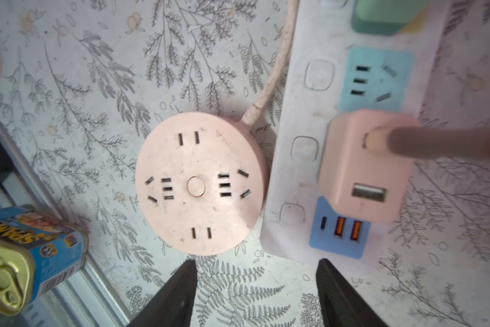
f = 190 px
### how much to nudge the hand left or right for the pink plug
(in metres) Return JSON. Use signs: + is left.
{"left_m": -0.042}

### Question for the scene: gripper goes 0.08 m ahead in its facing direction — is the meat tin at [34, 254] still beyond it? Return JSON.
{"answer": false}

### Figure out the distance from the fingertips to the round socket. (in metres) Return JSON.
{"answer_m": 0.069}

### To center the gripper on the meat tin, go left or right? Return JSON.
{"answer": "left"}

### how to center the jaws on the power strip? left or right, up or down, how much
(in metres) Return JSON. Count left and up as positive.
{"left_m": -0.028, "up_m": 0.059}

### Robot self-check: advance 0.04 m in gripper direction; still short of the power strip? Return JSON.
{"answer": true}

